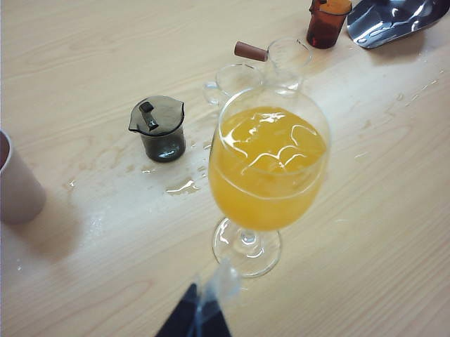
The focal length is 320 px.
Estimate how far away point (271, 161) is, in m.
0.180
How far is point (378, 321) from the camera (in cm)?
31.3
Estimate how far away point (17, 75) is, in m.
0.468
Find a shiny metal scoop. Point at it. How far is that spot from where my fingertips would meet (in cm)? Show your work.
Where the fingertips would meet: at (199, 297), depth ~ 9.5 cm
Shiny metal scoop: at (377, 22), depth ~ 54.2 cm
Forward = object depth - fingertip depth = 54.2 - 9.5 = 44.7 cm
Right of the fingertips ~ 25.6 cm
Down from the fingertips ~ -28.6 cm
Distance = sqrt(forward**2 + right**2 + down**2) = sqrt(44.7**2 + 25.6**2 + (-28.6)**2) = 58.9 cm
